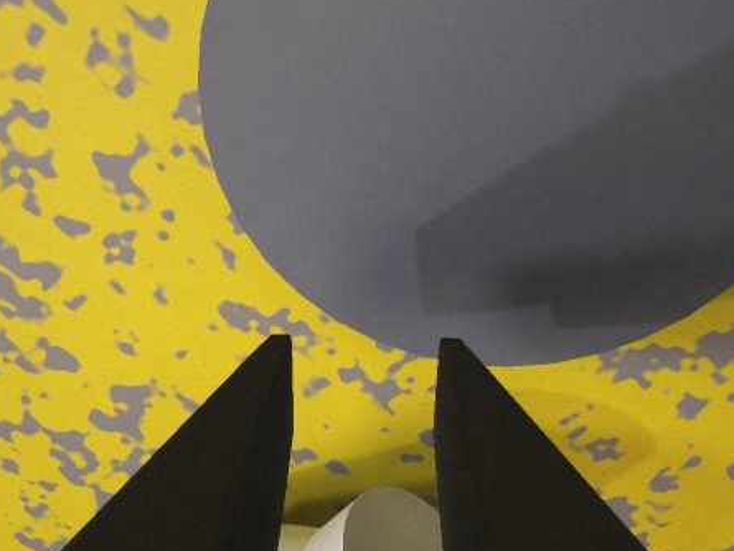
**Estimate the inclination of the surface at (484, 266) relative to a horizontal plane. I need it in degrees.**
approx. 0°

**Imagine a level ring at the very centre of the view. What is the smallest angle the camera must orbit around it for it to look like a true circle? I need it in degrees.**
approx. 34°

